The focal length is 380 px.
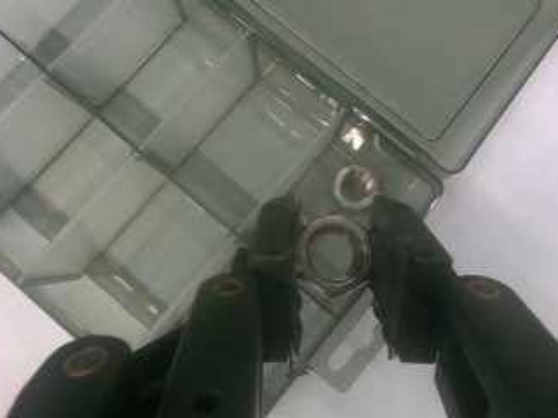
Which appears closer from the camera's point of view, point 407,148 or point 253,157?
point 407,148

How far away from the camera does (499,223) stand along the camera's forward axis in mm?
177

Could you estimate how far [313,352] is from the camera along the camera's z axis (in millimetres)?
139

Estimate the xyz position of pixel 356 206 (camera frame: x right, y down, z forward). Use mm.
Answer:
(35, -1, 171)

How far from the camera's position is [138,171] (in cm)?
15.4

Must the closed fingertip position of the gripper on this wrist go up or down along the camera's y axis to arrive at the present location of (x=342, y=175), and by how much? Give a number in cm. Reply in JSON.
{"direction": "up", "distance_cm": 2.2}

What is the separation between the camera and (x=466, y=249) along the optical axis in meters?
0.177

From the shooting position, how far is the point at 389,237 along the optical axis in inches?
3.33

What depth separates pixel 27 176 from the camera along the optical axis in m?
0.179

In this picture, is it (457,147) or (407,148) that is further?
(457,147)

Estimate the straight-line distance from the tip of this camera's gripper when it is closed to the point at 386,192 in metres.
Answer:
0.078

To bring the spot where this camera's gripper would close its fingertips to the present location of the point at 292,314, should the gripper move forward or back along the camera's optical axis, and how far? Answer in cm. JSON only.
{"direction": "back", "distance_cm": 3.2}

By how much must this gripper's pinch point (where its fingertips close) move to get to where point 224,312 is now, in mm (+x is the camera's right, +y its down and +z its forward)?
(-23, 12, -46)

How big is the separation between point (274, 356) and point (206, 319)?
23 millimetres

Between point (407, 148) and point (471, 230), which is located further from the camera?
point (471, 230)

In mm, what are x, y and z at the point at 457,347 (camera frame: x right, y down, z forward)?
(32, 25, 66)

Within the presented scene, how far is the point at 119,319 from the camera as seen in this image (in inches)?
6.99

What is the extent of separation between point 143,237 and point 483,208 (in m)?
0.163

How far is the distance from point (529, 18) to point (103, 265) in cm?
24.1

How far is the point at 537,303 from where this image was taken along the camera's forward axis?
0.568 feet

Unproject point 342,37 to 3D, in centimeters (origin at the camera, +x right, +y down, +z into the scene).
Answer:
(3.2, -8.5, 18.6)

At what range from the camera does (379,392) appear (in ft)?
0.565

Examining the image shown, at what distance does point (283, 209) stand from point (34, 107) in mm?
117

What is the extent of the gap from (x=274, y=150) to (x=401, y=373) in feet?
0.395

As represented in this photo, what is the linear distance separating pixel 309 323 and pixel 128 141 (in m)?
0.121
